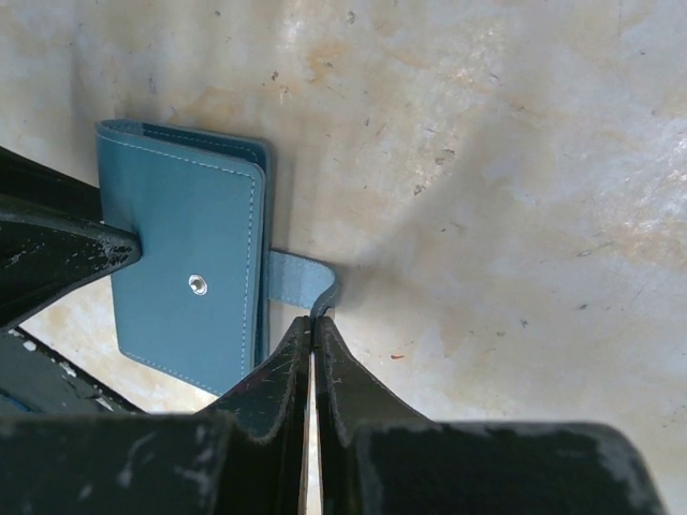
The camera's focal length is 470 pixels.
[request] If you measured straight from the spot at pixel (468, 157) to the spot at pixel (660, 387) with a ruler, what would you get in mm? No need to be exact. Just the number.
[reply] 92
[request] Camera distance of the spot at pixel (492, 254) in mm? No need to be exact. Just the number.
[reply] 148
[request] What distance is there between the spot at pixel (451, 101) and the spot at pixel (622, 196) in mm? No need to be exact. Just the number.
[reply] 54
